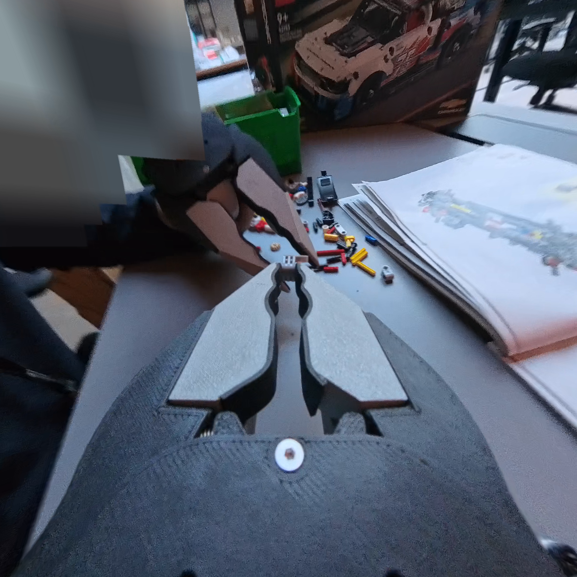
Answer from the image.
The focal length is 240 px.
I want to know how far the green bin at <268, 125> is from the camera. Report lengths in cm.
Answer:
37.7 centimetres
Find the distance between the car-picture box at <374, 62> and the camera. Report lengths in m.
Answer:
0.477 metres
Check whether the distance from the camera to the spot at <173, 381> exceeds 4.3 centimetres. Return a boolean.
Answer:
True
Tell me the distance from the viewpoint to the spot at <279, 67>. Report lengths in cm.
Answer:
52.2 centimetres
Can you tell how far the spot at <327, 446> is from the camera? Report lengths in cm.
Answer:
5.1 centimetres
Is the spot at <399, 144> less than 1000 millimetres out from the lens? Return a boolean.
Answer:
True
